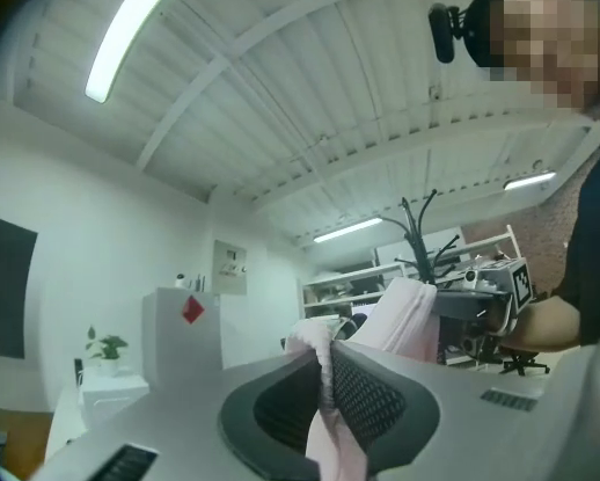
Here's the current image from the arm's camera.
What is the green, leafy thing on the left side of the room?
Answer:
It is a plant.
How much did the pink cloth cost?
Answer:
Can't tell from the photo.
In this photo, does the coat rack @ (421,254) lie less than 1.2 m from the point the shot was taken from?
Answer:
Yes
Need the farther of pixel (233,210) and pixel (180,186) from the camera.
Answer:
pixel (233,210)
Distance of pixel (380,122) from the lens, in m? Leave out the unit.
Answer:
1.46
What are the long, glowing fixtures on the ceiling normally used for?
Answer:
They are used to light up the room.
